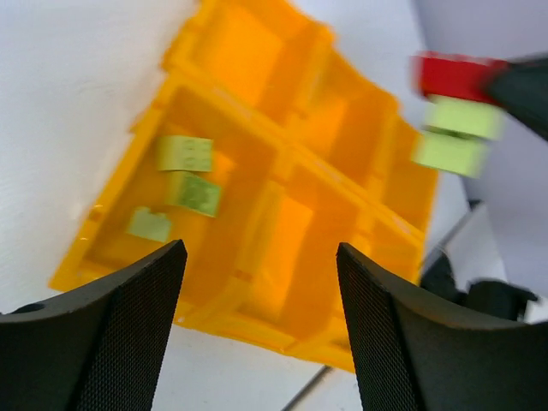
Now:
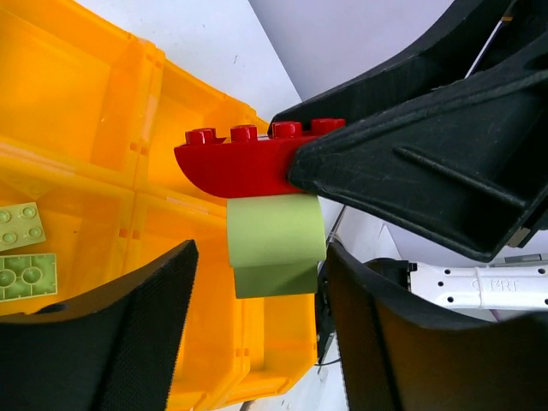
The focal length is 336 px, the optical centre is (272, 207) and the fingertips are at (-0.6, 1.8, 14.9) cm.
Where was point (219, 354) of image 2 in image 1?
[317, 311]
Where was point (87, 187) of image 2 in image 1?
[256, 134]
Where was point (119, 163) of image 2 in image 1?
[281, 121]
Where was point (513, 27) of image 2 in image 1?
out of view
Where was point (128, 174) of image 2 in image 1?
[287, 131]
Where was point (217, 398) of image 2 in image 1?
[305, 349]
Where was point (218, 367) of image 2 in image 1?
[314, 323]
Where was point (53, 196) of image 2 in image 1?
[226, 137]
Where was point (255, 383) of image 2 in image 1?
[337, 351]
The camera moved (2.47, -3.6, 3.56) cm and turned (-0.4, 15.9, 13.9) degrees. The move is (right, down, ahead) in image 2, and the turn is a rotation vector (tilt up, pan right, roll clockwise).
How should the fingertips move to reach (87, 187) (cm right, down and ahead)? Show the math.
Same point in image 1: (256, 134)
Lens distortion: small
With the camera's turn undone = (256, 134) rotated by (0.4, -15.9, -13.9) degrees = (141, 145)
Disparity in x = 141 − 87 = 54 px
Pixels from centre = 141 − 272 = -131 px
Depth = (focal length × move right − pixels from centre × move ahead) ÷ disparity = (336 × 2.47 − (-131) × 3.56) ÷ 54 = (829.92 − (-466.36)) ÷ 54 = 1296.28 ÷ 54 = 24.0 cm
Right of the camera = (x − centre x) × depth ÷ focal length = (87 − 272) × 24.0 ÷ 336 = -13.2 cm
Down from the camera = (y − centre y) × depth ÷ focal length = (187 − 207) × 24.0 ÷ 336 = -1.4 cm
Offset = (right, down, depth) − fingertips = (-13.2, -1.4, 24.0) − (-0.6, 1.8, 14.9) = (-12.6, -3.2, 9.1) cm
Would the fingertips close on that exact spot? no
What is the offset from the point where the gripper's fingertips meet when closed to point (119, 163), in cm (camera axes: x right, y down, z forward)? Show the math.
Same point in image 1: (281, 121)
Lens distortion: small
With the camera's turn undone = (281, 121) rotated by (0.4, -15.9, -13.9) degrees = (164, 127)
Disparity in x = 164 − 119 = 45 px
Pixels from centre = 164 − 272 = -108 px
Depth = (focal length × move right − pixels from centre × move ahead) ÷ disparity = (336 × 2.47 − (-108) × 3.56) ÷ 45 = (829.92 − (-384.48)) ÷ 45 = 1214.4 ÷ 45 = 27.0 cm
Right of the camera ≈ -12.4 cm
Down from the camera ≈ -3.6 cm
Offset = (right, down, depth) − fingertips = (-12.4, -3.6, 27.0) − (-0.6, 1.8, 14.9) = (-11.8, -5.4, 12.1) cm
Would the fingertips close on that exact spot? no
